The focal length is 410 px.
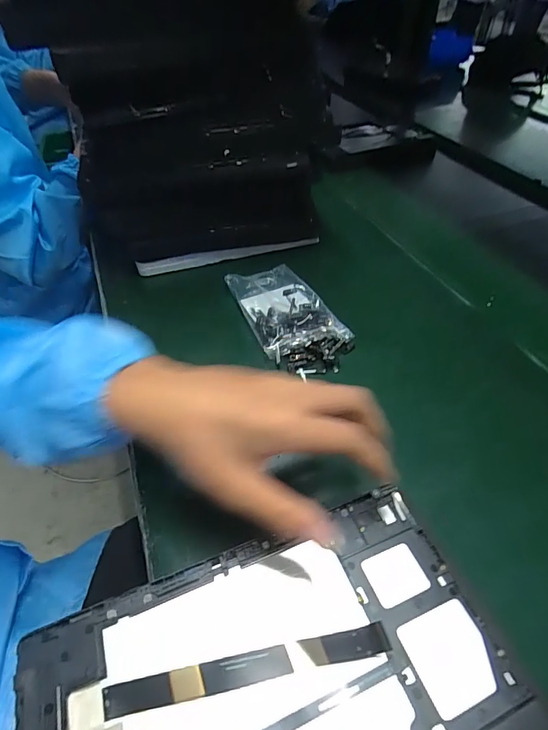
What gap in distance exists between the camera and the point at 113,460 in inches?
43.85

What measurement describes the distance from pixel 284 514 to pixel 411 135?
0.823m

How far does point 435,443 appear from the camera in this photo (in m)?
0.334

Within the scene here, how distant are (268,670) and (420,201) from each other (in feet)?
2.675

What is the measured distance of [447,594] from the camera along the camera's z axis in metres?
0.238

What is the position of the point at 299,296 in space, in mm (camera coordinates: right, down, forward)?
(30, -79, 469)

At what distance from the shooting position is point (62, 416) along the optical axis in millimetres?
243

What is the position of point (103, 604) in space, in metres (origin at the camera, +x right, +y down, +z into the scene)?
(-0.098, 0.138, 0.233)

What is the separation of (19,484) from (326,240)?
1066mm

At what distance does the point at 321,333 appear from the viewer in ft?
1.350

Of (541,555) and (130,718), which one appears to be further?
(541,555)

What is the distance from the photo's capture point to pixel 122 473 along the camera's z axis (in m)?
1.111

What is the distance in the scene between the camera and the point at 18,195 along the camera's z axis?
544mm

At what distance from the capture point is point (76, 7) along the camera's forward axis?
0.335 m

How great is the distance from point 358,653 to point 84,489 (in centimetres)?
106.0

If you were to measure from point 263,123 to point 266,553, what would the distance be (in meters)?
0.407

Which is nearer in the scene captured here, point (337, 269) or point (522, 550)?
point (522, 550)

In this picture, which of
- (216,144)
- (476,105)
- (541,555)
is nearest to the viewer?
(541,555)

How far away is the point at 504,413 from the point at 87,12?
0.484 meters

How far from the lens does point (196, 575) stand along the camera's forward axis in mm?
244

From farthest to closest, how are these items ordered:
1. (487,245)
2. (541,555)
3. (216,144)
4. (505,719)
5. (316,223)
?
1. (487,245)
2. (316,223)
3. (216,144)
4. (541,555)
5. (505,719)

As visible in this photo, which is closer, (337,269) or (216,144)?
(216,144)

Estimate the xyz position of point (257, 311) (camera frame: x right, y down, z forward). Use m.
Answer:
(-0.018, -0.060, 0.452)
